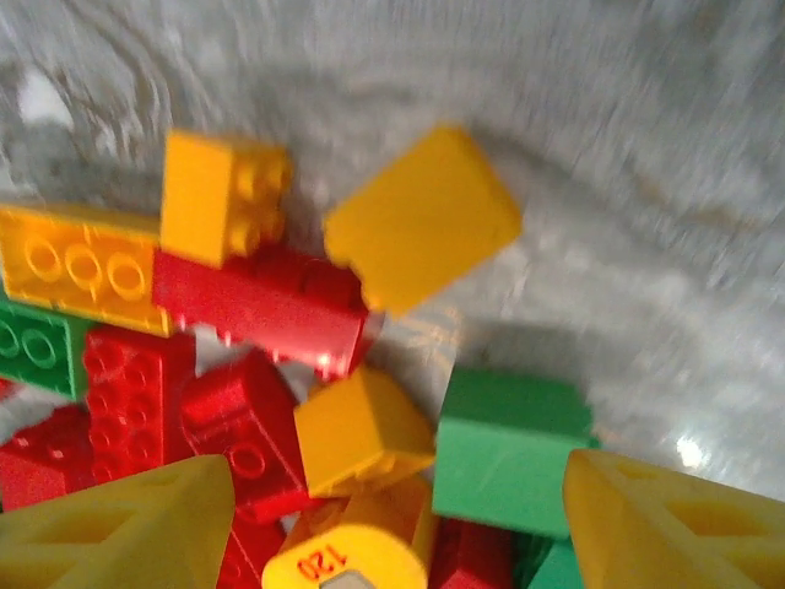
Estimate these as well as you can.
Query: The long red lego at 282,300 is the target. How far do I shift sideways and vertically to align, in metres? No need to be exact.
Result: left 0.03; up 0.02
Query: Need the left-right offset of the larger green brick at 510,428 wrt the fingertips. Answer in metres. No need to be exact.
Result: right 0.03
Query: How far should the end effector advance along its axis to be level with the long red lego at 282,300, in metres? No need to be exact. Just the number.
Result: 0.05
Query: what's the forward distance to the larger green brick at 510,428 from the fingertips along the gripper's axis
Answer in metres. No need to be exact. Just the number.
Result: 0.03
